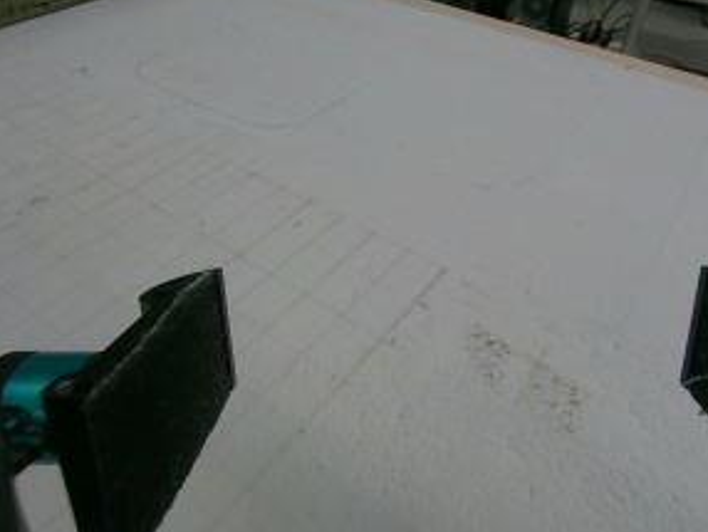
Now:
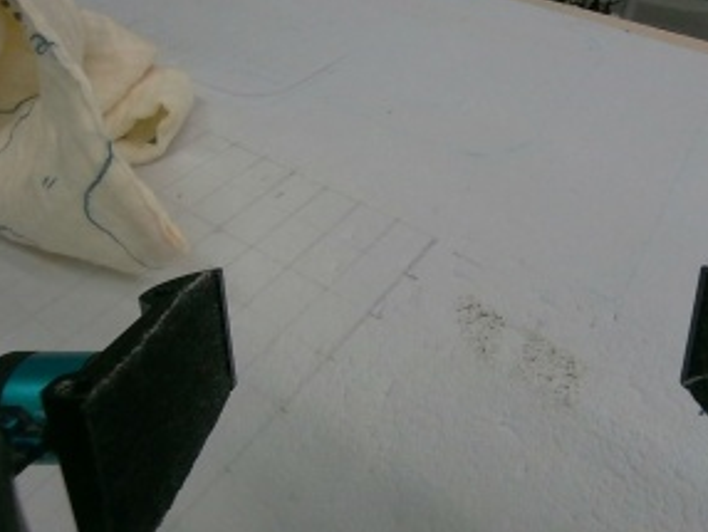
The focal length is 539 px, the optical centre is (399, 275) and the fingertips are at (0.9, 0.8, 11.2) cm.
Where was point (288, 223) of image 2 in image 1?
[305, 252]
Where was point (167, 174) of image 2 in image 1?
[189, 202]
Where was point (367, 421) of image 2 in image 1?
[381, 444]
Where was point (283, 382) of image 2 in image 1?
[301, 404]
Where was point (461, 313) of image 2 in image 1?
[470, 340]
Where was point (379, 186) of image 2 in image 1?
[392, 217]
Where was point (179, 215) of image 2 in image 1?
[201, 242]
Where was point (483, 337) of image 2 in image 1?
[491, 364]
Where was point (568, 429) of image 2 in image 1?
[571, 454]
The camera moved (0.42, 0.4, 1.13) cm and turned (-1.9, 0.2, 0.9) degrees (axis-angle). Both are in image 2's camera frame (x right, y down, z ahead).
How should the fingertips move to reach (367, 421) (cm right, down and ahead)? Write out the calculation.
In image 1: (381, 444)
Lens distortion: small
Corrected for the turn = (381, 444) rotated by (1.9, -0.2, -0.9) degrees = (382, 425)
Disparity in x = 382 - 367 = 15 px
Pixels from centre = 382 - 399 = -17 px
Depth = (focal length · move right - pixels from centre · move ahead) / disparity = (539 · 0.42 - (-17) · 1.13) / 15 = (226.38 - (-19.21)) / 15 = 245.59 / 15 = 16.4 cm
Right of the camera = (x - centre x) · depth / focal length = (367 - 399) · 16.4 / 539 = -1.0 cm
Down from the camera = (y - centre y) · depth / focal length = (421 - 275) · 16.4 / 539 = 4.4 cm
Offset = (right, down, depth) - fingertips = (-1.0, 4.4, 16.4) - (0.9, 0.8, 11.2) = (-1.9, 3.6, 5.2) cm
If I closed now, would that point be between the fingertips? no
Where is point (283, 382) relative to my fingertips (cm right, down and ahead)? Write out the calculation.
In image 1: (301, 404)
Lens distortion: small
Corrected for the turn = (301, 404) rotated by (1.9, -0.2, -0.9) degrees = (302, 387)
Disparity in x = 302 - 283 = 19 px
Pixels from centre = 302 - 399 = -97 px
Depth = (focal length · move right - pixels from centre · move ahead) / disparity = (539 · 0.42 - (-97) · 1.13) / 19 = (226.38 - (-109.61)) / 19 = 335.99 / 19 = 17.7 cm
Right of the camera = (x - centre x) · depth / focal length = (283 - 399) · 17.7 / 539 = -3.8 cm
Down from the camera = (y - centre y) · depth / focal length = (382 - 275) · 17.7 / 539 = 3.5 cm
Offset = (right, down, depth) - fingertips = (-3.8, 3.5, 17.7) - (0.9, 0.8, 11.2) = (-4.7, 2.7, 6.5) cm
If I closed now, would that point be between the fingertips? no
